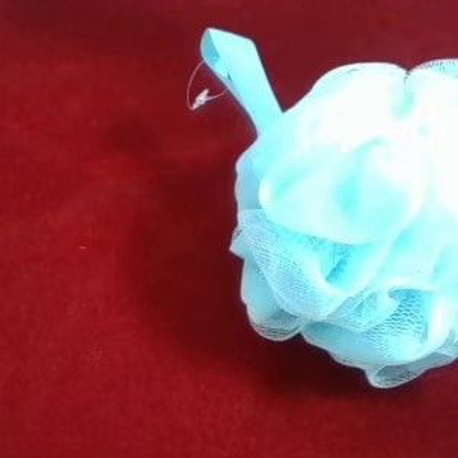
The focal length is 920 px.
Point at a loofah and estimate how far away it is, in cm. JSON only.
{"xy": [419, 228], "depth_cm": 32.6}
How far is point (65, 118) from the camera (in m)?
0.484
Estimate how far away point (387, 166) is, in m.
0.324
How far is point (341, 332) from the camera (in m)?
0.357
